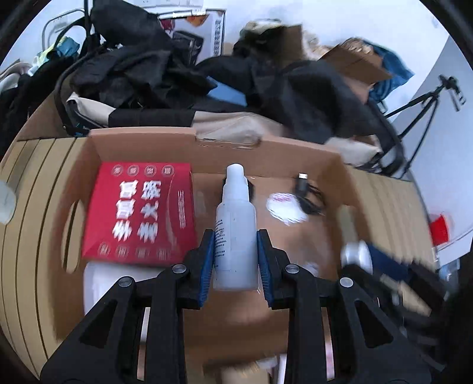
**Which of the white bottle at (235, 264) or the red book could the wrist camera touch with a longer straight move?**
the red book

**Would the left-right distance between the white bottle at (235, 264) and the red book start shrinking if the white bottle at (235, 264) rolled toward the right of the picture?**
no

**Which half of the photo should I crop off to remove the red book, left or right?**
left

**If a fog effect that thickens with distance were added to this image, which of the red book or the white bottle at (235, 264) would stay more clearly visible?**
the white bottle

